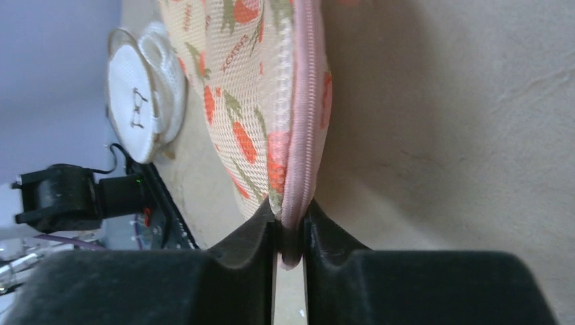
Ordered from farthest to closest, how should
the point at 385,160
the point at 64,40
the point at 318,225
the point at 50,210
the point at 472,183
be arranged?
the point at 64,40
the point at 50,210
the point at 385,160
the point at 472,183
the point at 318,225

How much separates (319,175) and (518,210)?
0.373ft

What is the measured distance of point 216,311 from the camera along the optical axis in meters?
0.042

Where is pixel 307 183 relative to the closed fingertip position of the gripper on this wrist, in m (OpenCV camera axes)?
(0.007, -0.010, -0.044)

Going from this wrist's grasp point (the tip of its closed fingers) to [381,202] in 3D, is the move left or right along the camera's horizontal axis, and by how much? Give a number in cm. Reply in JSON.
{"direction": "right", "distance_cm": 5.3}

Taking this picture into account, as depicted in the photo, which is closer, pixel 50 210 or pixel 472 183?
pixel 472 183

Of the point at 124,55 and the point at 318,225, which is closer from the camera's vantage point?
the point at 318,225

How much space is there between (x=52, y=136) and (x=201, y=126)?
0.493m

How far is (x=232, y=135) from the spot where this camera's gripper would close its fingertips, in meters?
0.059

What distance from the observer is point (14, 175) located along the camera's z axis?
0.608 m

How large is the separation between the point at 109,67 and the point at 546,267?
509 millimetres

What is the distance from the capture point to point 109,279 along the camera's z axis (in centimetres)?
3.2

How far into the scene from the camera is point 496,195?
0.127 metres

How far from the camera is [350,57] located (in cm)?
17.6

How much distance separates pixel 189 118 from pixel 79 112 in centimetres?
42.5

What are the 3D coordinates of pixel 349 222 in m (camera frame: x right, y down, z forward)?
(0.036, 0.036, 0.189)

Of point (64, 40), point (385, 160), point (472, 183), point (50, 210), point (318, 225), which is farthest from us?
point (64, 40)

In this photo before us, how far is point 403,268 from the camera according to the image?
0.033m

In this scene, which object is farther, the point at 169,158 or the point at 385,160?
the point at 169,158

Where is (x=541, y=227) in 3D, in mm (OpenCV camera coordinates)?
(100, 25, 117)

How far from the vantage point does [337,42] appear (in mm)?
182

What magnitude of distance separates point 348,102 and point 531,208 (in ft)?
0.345

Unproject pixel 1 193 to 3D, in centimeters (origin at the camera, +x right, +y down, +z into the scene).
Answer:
(-35.9, 3.3, 35.7)

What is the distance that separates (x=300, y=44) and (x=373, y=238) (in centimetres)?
12.5

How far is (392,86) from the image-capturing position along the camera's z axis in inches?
6.22

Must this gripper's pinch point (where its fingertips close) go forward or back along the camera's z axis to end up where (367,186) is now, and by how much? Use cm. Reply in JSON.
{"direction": "forward", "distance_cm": 2.6}

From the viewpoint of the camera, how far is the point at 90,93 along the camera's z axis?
604 mm
